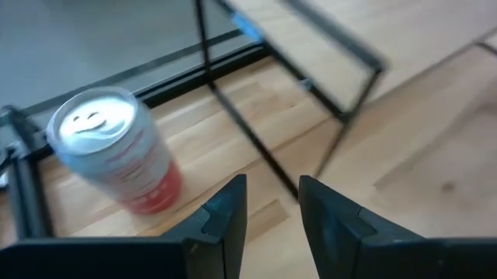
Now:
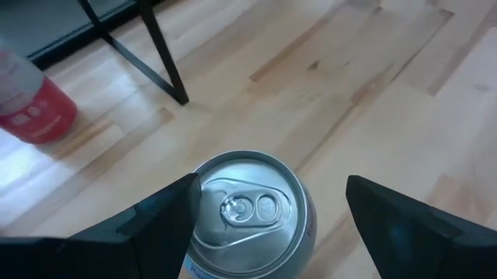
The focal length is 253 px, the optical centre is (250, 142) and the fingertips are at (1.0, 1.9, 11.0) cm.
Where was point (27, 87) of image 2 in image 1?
[158, 174]
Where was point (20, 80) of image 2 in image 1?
[156, 169]
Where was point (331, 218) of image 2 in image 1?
out of view
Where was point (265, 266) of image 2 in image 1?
out of view
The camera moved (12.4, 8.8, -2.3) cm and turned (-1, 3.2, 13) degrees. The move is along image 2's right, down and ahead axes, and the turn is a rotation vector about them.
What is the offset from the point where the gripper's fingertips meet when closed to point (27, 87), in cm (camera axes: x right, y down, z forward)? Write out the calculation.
In image 1: (158, 174)
Lens distortion: small
Without the rotation = (158, 174) rotated by (1, -3.2, -13) degrees = (151, 192)
Shift in x = 151 − 27 = 124 px
Pixels from centre = 151 − 250 = -99 px
Depth = (focal length × move right − pixels from centre × move ahead) / shift = (253 × 12.4 − (-99) × (-2.3)) / 124 = (3137.2 − 227.7) / 124 = 2909.5 / 124 = 23.5 cm
Right of the camera ≈ -21.1 cm
Down from the camera ≈ -5.1 cm
Offset = (right, down, depth) − fingertips = (-21.1, -5.1, 23.5) − (1.0, 1.9, 11.0) = (-22.1, -7.0, 12.5) cm
Between the fingers? no
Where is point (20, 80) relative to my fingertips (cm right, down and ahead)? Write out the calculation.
In image 1: (156, 169)
Lens distortion: small
Without the rotation = (156, 169) rotated by (1, -3.2, -13) degrees = (148, 188)
Shift in x = 148 − 20 = 128 px
Pixels from centre = 148 − 250 = -102 px
Depth = (focal length × move right − pixels from centre × move ahead) / shift = (253 × 12.4 − (-102) × (-2.3)) / 128 = (3137.2 − 234.6) / 128 = 2902.6 / 128 = 22.7 cm
Right of the camera ≈ -21.0 cm
Down from the camera ≈ -5.6 cm
Offset = (right, down, depth) − fingertips = (-21.0, -5.6, 22.7) − (1.0, 1.9, 11.0) = (-22.0, -7.5, 11.7) cm
Between the fingers? no
